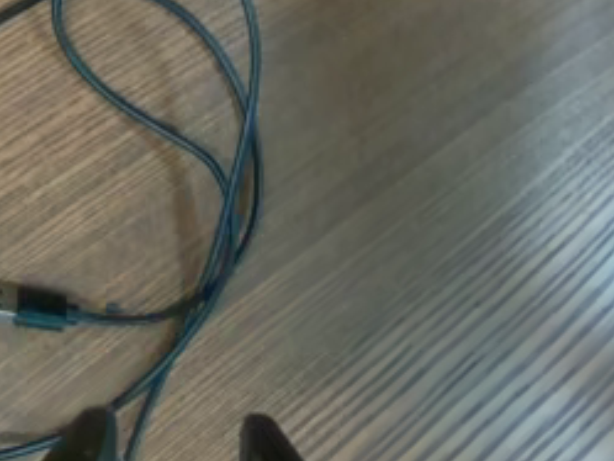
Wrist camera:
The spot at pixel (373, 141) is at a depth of 0.33 meters.
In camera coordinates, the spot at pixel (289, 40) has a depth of 0.32 meters.
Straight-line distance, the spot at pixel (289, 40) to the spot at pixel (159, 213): 0.09 meters.
